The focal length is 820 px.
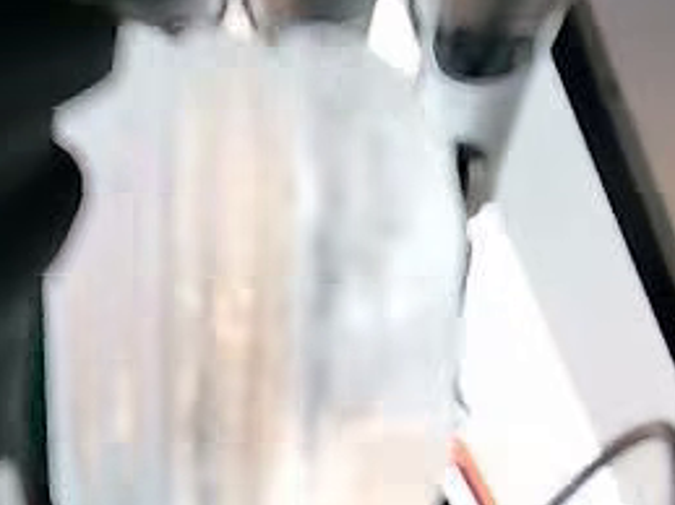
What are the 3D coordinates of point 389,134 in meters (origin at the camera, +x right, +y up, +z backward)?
(0.005, 0.012, -0.098)

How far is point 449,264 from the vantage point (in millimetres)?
100

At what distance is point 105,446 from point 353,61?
0.051 metres

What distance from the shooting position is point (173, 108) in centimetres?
9.1

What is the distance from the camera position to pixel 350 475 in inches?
3.91

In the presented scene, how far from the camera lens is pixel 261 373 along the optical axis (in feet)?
0.306

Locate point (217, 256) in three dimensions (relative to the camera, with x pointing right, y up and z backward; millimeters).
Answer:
(-13, 0, -91)

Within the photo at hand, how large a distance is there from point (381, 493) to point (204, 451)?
2.3 cm

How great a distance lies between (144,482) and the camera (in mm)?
93

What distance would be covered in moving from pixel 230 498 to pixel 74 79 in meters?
0.055

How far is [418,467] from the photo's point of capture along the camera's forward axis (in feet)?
0.335

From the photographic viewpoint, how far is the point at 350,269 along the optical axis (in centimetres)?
9.4

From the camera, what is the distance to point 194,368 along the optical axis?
0.091m

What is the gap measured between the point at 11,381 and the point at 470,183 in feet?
0.303

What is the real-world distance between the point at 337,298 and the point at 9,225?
4.2 centimetres

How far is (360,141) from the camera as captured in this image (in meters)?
0.096

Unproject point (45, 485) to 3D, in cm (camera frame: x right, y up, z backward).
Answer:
(-3.5, -2.8, -9.4)
